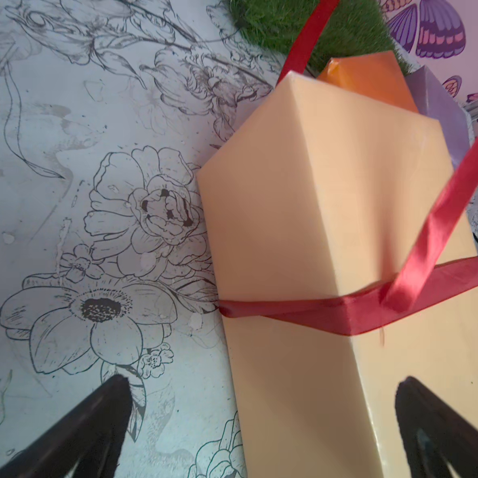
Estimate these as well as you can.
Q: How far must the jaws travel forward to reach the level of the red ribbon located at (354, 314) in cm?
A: 3.3 centimetres
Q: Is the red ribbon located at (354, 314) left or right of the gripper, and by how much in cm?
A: 4.1 centimetres right
